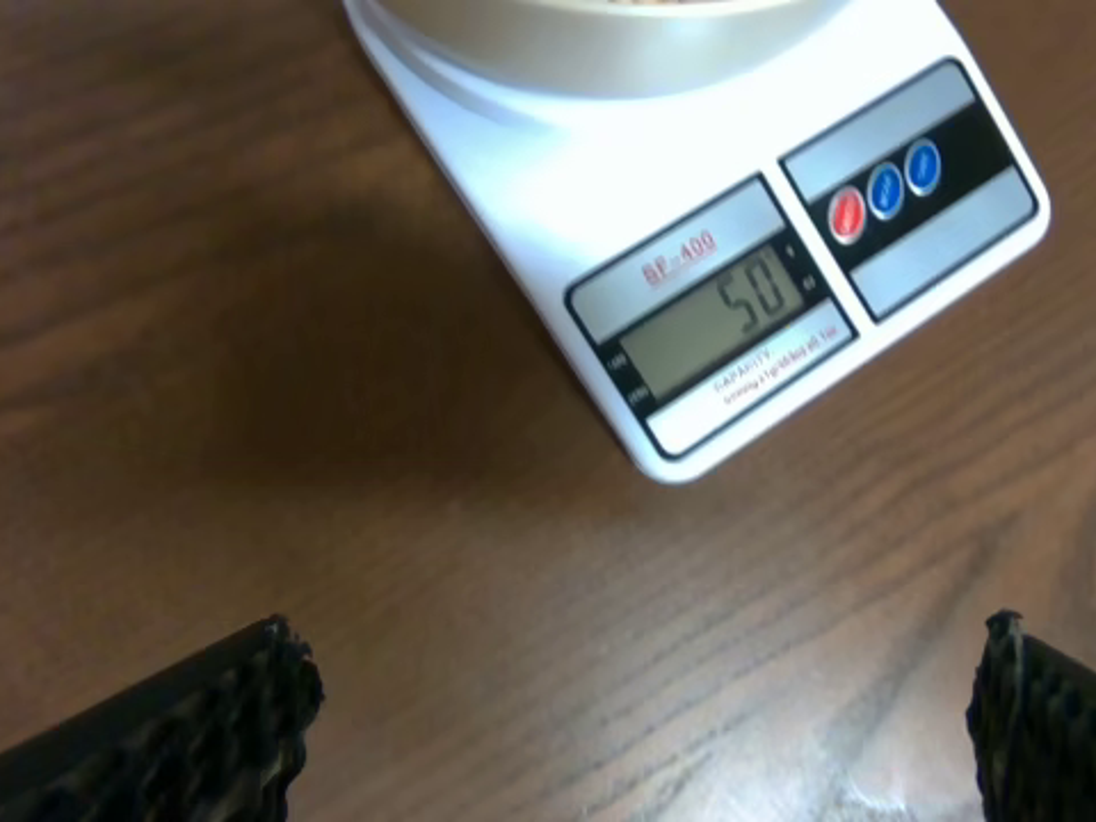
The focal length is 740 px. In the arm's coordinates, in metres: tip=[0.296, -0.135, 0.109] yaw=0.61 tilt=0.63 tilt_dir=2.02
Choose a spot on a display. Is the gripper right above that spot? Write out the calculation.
Display: at (738, 307)
Spot straight below the gripper: (595, 597)
Gap right in the picture ≈ 0.037 m
Gap up in the picture ≈ 0.080 m
Picture right, in the arm's axes = (cos(yaw), sin(yaw)) = (cos(0.61), sin(0.61)) = (0.820, 0.573)
Picture up, in the arm's axes = (-sin(yaw), cos(yaw)) = (-0.573, 0.820)
Move = gap right × picture right + gap up × picture up = 0.037 × (0.820, 0.573) + 0.080 × (-0.573, 0.820) = (-0.016, 0.087) m
Goal = tip + move = (0.296, -0.135) + (-0.016, 0.087) = (0.280, -0.048) m
Distance to move = √((-0.016)² + 0.087²) = 0.088 m
Lined up (within 0.02 m)? 0.088 ≥ 0.02, so no
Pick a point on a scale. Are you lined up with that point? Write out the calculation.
Scale: at (743, 224)
Spot straight below the gripper: (595, 597)
Gap right in the picture ≈ 0.038 m
Gap up in the picture ≈ 0.103 m
Picture right, in the arm's axes = (cos(yaw), sin(yaw)) = (cos(0.61), sin(0.61)) = (0.820, 0.573)
Picture up, in the arm's axes = (-sin(yaw), cos(yaw)) = (-0.573, 0.820)
Move = gap right × picture right + gap up × picture up = 0.038 × (0.820, 0.573) + 0.103 × (-0.573, 0.820) = (-0.028, 0.106) m
Goal = tip + move = (0.296, -0.135) + (-0.028, 0.106) = (0.268, -0.029) m
Distance to move = √((-0.028)² + 0.106²) = 0.110 m
Lined up (within 0.02 m)? 0.110 ≥ 0.02, so no
